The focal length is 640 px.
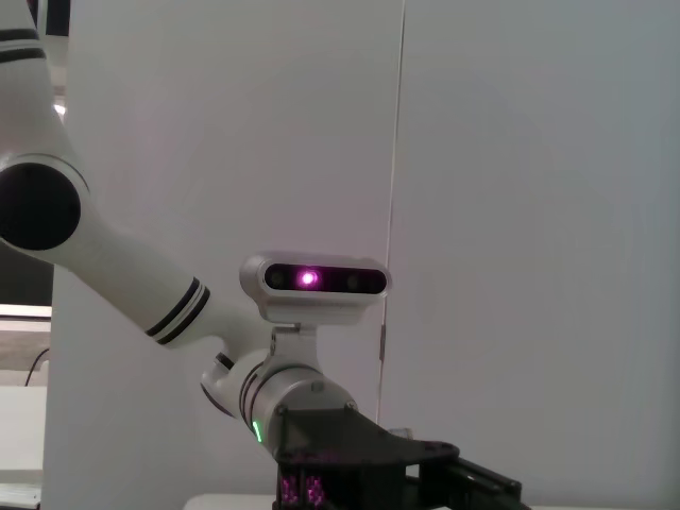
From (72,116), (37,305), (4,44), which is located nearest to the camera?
(4,44)

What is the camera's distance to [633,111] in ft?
2.599

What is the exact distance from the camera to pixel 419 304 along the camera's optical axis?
2.515 feet

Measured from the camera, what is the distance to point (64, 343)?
722 mm

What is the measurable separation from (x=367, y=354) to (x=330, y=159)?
232mm

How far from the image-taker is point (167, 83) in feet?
2.386

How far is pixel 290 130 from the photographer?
743 millimetres

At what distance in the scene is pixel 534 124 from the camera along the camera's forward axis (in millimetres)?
778

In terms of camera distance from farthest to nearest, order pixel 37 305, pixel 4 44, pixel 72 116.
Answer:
pixel 37 305 → pixel 72 116 → pixel 4 44

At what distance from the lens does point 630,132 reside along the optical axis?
2.600ft

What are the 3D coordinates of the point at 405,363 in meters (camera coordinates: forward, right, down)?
(0.765, 0.069, 0.128)

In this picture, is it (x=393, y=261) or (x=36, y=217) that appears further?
(x=393, y=261)

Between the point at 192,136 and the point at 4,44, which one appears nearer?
the point at 4,44

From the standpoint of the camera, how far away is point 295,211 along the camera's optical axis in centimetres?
74.6

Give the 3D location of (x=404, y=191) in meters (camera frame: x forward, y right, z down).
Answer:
(0.762, 0.068, -0.077)

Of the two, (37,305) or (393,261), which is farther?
(37,305)

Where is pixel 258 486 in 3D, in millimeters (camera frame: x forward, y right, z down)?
(750, -102, 266)

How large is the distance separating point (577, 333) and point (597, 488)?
0.641 ft

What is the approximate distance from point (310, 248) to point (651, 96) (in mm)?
457

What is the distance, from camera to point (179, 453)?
2.423 ft

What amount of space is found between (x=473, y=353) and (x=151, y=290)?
446mm

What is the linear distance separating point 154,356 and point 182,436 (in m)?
0.097

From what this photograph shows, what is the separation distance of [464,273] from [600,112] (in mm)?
257
